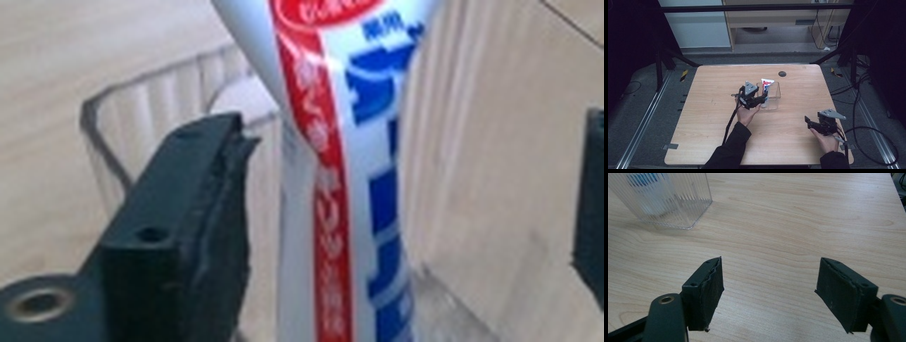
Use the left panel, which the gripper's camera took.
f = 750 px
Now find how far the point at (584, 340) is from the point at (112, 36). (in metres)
0.250 metres.
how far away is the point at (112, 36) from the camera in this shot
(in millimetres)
355 millimetres.
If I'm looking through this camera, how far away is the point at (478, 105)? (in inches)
8.1 inches.
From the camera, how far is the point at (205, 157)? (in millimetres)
89 millimetres.
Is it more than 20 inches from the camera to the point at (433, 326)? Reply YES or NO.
NO.
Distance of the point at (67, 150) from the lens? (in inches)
11.8 inches.
